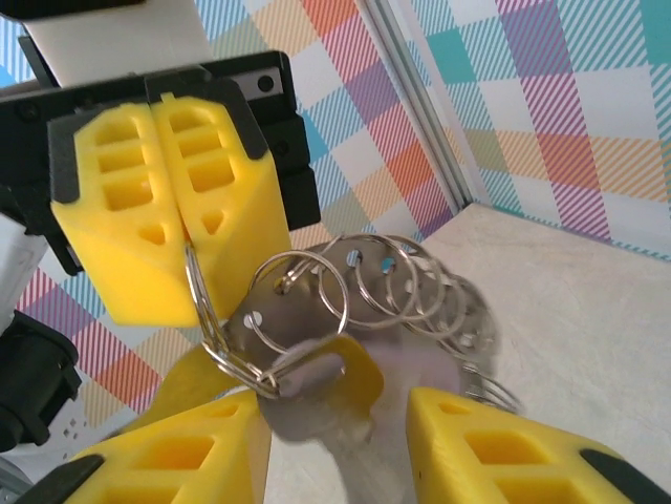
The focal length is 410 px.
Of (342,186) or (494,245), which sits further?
(342,186)

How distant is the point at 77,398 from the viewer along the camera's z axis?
41.2 cm

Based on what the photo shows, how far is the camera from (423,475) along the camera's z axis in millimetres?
80

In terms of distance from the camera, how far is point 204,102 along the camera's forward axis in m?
0.113

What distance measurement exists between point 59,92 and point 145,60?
0.029 meters

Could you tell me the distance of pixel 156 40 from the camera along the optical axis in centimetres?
13.3

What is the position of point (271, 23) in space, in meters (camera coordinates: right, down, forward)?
(-0.100, -0.385, 0.686)

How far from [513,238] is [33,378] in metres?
0.690

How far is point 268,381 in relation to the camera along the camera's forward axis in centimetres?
8.7

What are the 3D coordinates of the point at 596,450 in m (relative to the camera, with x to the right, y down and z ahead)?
(0.041, 0.030, 0.063)

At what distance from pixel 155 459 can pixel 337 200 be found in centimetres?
76.9

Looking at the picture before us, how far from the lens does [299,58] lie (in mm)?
718

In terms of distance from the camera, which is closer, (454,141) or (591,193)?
(591,193)

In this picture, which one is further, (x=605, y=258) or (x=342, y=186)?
(x=342, y=186)

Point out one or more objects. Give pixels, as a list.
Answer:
- keyring (195,279)

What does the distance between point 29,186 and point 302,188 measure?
0.302 feet

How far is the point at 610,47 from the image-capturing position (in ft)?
1.438

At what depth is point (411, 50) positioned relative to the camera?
748 millimetres
